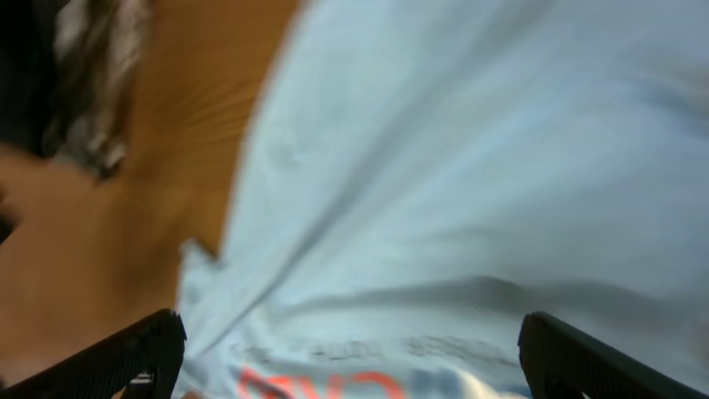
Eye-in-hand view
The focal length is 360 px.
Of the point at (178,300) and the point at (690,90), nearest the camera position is the point at (690,90).
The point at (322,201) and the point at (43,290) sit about 59.3 centimetres from each other.
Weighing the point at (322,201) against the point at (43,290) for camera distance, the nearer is the point at (322,201).
